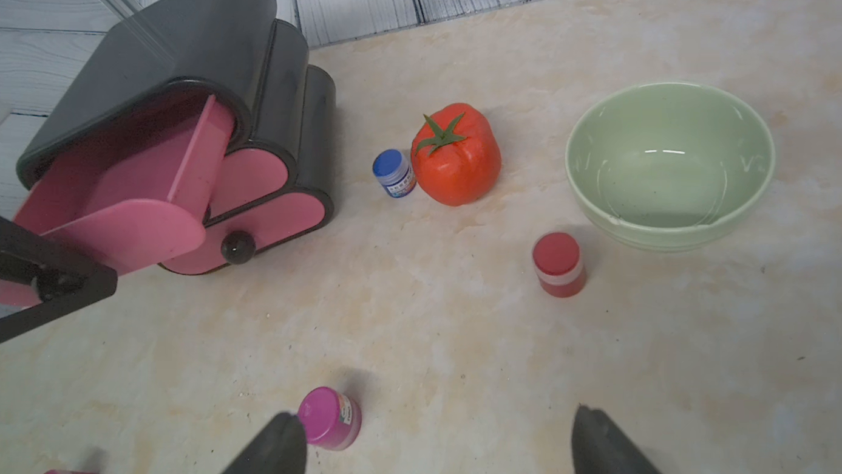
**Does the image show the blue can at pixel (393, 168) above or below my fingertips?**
above

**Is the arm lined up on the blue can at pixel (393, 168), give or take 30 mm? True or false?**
false

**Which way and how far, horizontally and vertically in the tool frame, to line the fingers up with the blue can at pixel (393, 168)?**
left by 46 mm, then down by 70 mm

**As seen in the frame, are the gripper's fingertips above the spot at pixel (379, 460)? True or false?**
true

